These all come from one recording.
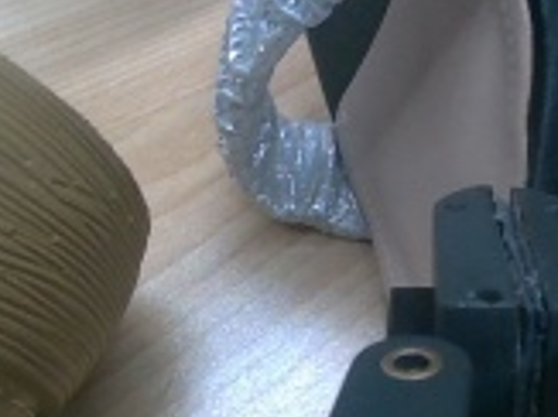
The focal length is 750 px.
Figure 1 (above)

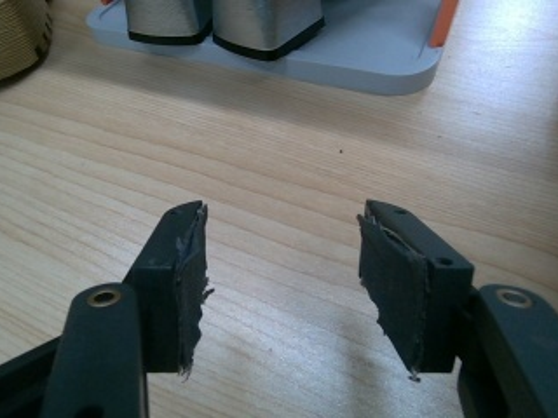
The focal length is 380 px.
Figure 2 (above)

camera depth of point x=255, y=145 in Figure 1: 17.2 centimeters.
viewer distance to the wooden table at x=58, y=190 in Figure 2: 17.9 centimeters.
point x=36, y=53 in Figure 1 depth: 22.2 centimeters.
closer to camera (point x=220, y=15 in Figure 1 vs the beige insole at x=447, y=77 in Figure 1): The beige insole at x=447, y=77 in Figure 1.
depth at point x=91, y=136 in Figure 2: 20.2 centimeters.
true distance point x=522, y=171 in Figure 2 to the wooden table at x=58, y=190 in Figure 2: 21.2 centimeters.
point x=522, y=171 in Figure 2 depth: 16.7 centimeters.
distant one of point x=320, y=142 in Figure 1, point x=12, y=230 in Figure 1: Point x=320, y=142 in Figure 1.
